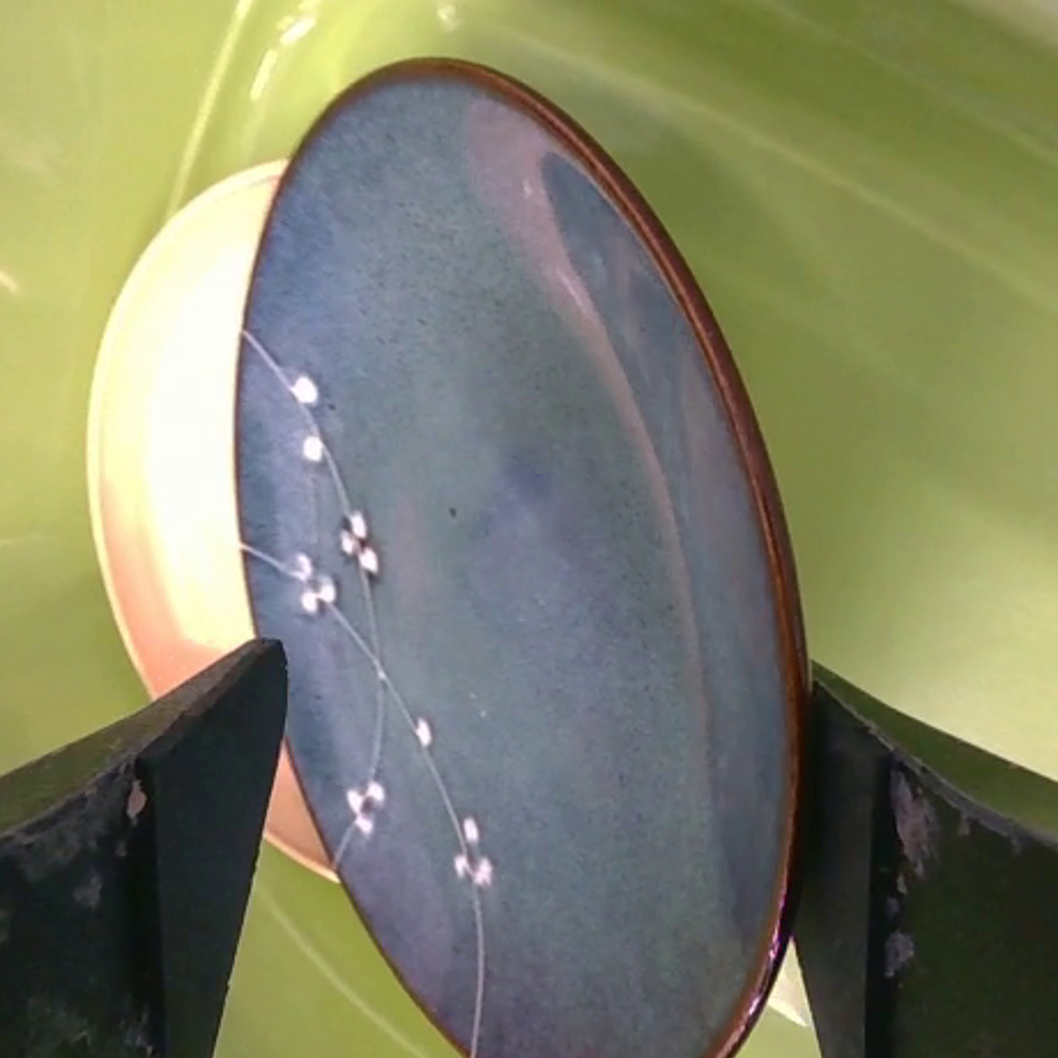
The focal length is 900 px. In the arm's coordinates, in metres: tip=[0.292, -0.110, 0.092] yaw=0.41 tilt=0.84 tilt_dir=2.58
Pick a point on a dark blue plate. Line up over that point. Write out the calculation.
Dark blue plate: pixel (516, 557)
Where the gripper would land: (530, 653)
Error right in the image ~ -0.003 m
Error up in the image ~ 0.016 m
Image right, in the arm's axes = (cos(yaw), sin(yaw)) = (cos(0.41), sin(0.41)) = (0.917, 0.399)
Image up, in the arm's axes = (-sin(yaw), cos(yaw)) = (-0.399, 0.917)
Move = error right * image right + error up * image up = -0.003 * (0.917, 0.399) + 0.016 * (-0.399, 0.917) = (-0.009, 0.013) m
New position = tip + move = (0.292, -0.110) + (-0.009, 0.013) = (0.283, -0.097) m
Length of the move = sqrt((-0.009)**2 + 0.013**2) = 0.016 m
Already lined up (within 0.02 m)? 0.016 < 0.02, so yes
